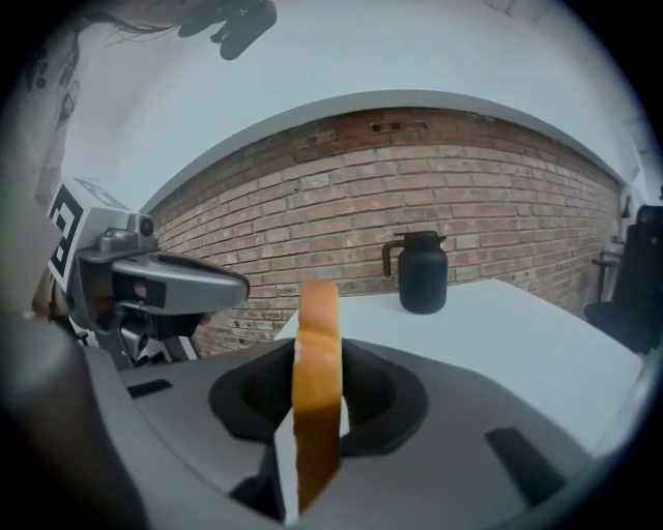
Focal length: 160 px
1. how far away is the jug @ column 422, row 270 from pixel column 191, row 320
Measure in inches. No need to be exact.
About 17 inches
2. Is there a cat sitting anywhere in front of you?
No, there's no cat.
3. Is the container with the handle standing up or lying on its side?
It is standing upright.
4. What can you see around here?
I can see a dark jug on a white table, a brick wall, a black chair at the right, and an orange-brown object in the gripper.
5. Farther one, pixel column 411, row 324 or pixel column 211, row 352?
Pixel column 211, row 352
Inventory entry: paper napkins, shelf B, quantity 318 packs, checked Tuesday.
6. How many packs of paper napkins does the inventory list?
The inventory lists 318 packs of paper napkins.
